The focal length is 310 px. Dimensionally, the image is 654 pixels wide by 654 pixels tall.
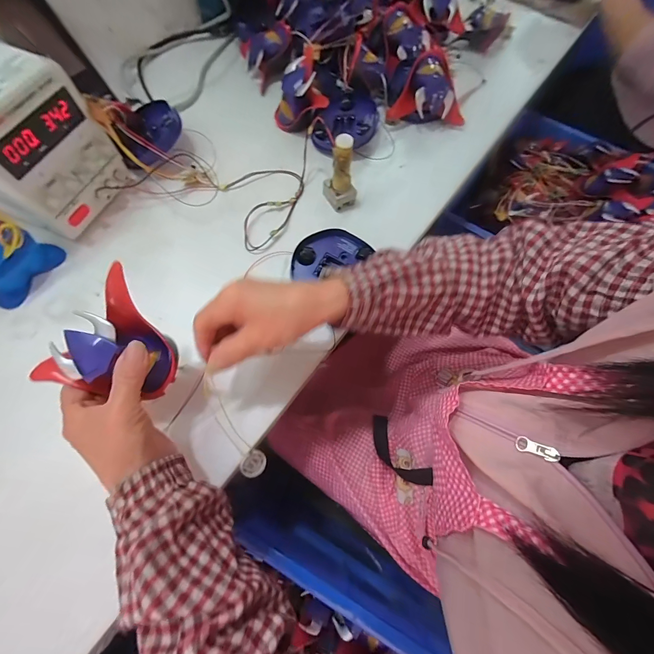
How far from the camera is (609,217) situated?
583 mm

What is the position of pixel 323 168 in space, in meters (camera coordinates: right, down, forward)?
(-0.005, -0.245, 0.481)

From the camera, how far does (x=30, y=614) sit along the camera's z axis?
319mm

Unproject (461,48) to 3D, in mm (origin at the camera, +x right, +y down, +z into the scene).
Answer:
(259, -536, 597)

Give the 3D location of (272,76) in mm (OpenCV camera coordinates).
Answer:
(-91, -419, 519)

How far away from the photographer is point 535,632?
0.512 feet

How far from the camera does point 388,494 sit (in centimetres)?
44.3

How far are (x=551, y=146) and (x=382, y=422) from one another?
78.9 centimetres

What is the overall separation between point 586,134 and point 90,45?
3.293 ft

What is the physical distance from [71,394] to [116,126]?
0.336m

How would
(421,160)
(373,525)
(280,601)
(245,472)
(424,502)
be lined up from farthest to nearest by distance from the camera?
1. (421,160)
2. (373,525)
3. (424,502)
4. (245,472)
5. (280,601)

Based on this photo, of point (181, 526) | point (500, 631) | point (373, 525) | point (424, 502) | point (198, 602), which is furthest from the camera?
point (373, 525)

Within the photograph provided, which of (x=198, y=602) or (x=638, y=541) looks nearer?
(x=638, y=541)

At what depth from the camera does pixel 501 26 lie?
578mm

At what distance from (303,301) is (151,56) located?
0.607 meters

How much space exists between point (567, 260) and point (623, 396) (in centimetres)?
12.2

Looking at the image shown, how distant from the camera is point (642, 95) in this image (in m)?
0.677

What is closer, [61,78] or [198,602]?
[198,602]

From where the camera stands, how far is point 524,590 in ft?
0.574

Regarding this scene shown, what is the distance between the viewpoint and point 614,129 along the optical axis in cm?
72.8

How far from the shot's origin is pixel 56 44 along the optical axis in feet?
1.455

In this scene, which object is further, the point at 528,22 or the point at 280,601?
the point at 528,22

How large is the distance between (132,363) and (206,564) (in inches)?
6.35
